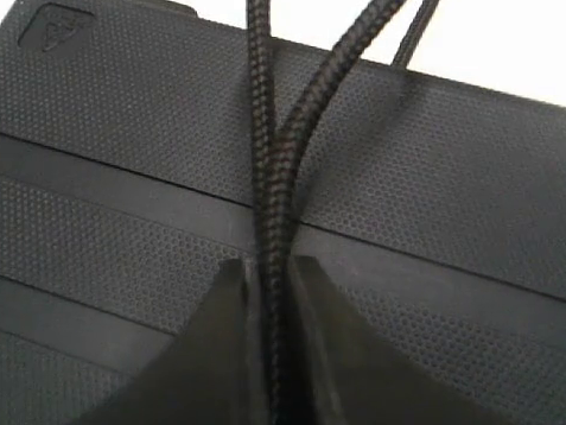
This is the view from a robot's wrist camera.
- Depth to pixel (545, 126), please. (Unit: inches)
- Approx. 5.3 in
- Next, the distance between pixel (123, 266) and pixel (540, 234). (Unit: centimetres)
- Approx. 8.9 cm
